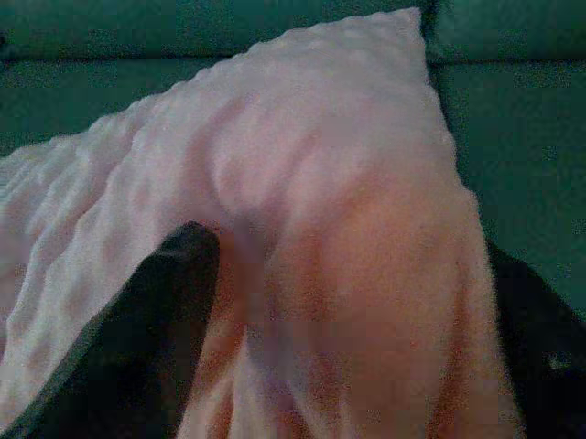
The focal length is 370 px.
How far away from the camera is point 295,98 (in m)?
0.104

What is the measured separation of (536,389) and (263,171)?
7.4 cm

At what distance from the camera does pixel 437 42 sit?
0.393 meters

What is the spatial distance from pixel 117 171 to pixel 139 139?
16 mm

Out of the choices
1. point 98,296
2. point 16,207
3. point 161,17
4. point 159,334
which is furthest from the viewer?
point 161,17

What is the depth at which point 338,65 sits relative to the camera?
113 millimetres

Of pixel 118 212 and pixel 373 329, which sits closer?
pixel 373 329

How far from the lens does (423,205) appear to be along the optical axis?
0.227ft

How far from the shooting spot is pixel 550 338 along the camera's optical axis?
6.1 cm

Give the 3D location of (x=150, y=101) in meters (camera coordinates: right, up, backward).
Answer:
(-0.066, 0.054, -0.170)

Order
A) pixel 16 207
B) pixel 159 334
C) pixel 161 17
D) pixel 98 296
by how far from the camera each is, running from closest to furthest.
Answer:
1. pixel 159 334
2. pixel 98 296
3. pixel 16 207
4. pixel 161 17

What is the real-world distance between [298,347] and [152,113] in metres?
0.124

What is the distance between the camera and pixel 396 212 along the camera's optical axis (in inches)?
2.78

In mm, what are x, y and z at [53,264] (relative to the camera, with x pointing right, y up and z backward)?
(-83, -16, -127)

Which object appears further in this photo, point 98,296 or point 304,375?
point 98,296

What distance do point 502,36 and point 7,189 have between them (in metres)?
0.427

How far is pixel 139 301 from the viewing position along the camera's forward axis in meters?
0.067

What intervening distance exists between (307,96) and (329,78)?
0.010 m

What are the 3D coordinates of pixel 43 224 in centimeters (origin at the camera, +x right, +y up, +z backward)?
(-10.1, -0.2, -14.9)

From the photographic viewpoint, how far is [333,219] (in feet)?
0.260

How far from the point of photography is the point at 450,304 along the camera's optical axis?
67 millimetres

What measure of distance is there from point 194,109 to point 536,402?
0.123 metres
